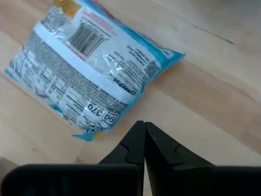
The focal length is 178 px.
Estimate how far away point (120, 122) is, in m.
0.18
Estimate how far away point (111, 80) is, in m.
0.14
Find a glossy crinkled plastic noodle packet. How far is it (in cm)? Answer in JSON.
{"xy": [90, 70], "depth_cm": 14.0}
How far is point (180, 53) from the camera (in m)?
0.15
